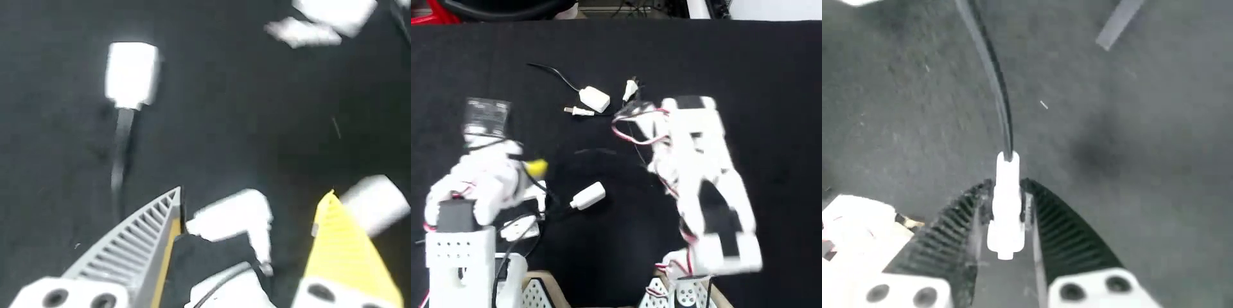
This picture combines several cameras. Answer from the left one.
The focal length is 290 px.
The spot at pixel [79, 141] sits 10.3 in from the camera.
The camera is separated from the spot at pixel [123, 34] by 10.9 in.
From where the picture was taken, the spot at pixel [250, 114] is about 9.8 in away.
The photo places the socket @ [224, 217] at a depth of 9.1 in.
The range from the camera to the spot at pixel [180, 155] is 9.7 in.
The depth at the spot at pixel [389, 217] is 8.6 in.
In camera coordinates, the spot at pixel [234, 240] has a depth of 9.0 in.
The estimated depth of the spot at pixel [367, 223] from the camera is 8.7 in.
